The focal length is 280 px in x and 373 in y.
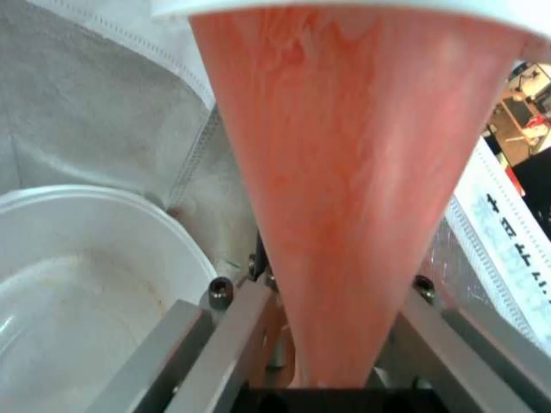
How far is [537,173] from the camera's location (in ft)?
3.203
